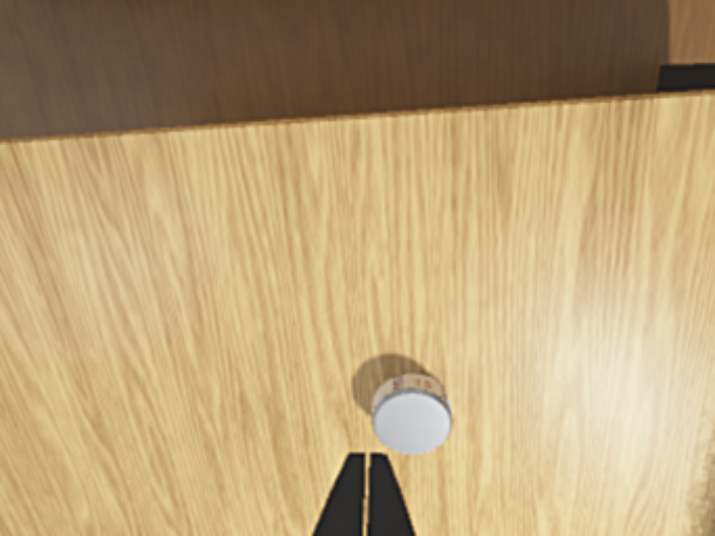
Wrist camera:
Which one's nearer to the gripper jaws — the spot at pixel [222, 243] or the spot at pixel [120, 283]? Answer in a sentence.
Among the spot at pixel [222, 243] and the spot at pixel [120, 283], the end effector's fingertips are closer to the spot at pixel [222, 243].
Check the distance from my fingertips to the can. In meters, please. Roughly is fine. Answer in a sentence.
Right now, the can is 0.36 metres from the gripper tips.
is the spot at pixel [417, 143] left of the jaws
Answer yes or no.
no
the depth at the spot at pixel [417, 143] in meters? Roughly is fine. Answer in a sentence.
The estimated depth of the spot at pixel [417, 143] from the camera is 0.44 metres.
